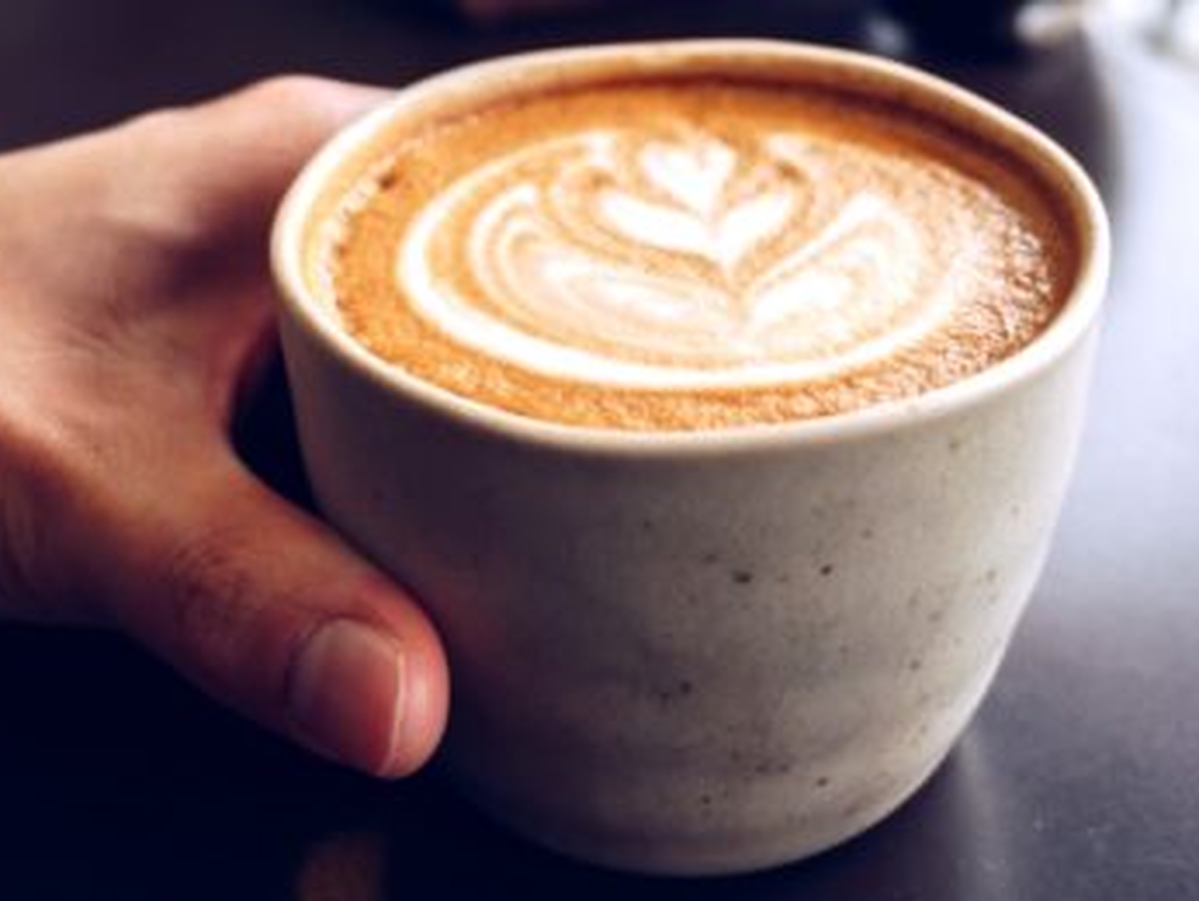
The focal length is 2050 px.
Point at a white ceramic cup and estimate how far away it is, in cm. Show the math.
Position in the image: (698, 549)
Endpoints: (303, 417), (1010, 632)
Span in pixels = √((1010 − 303)² + (632 − 417)²) = 739 px
Physical span ≈ 8.0 cm
Distance = focal length × physical span ÷ span in pixels = 2050 × 8.0 ÷ 739 = 22.2 cm
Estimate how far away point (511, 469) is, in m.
0.209
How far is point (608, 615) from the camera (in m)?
0.217
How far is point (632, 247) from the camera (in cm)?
27.4
